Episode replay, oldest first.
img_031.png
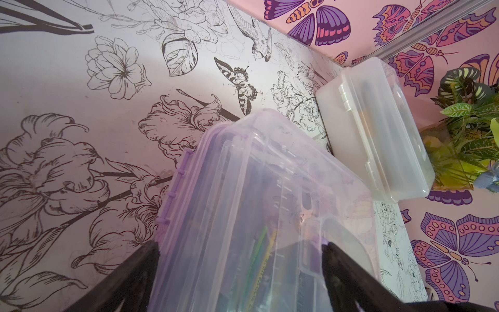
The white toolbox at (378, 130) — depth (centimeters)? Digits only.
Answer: 33.1
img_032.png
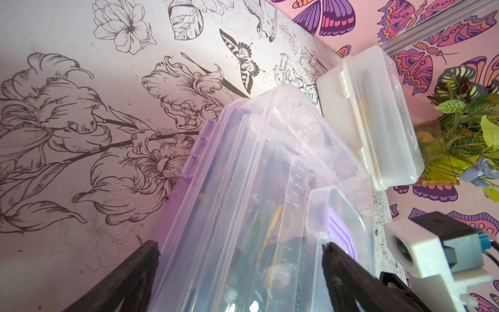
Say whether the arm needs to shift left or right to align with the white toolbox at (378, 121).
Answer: right
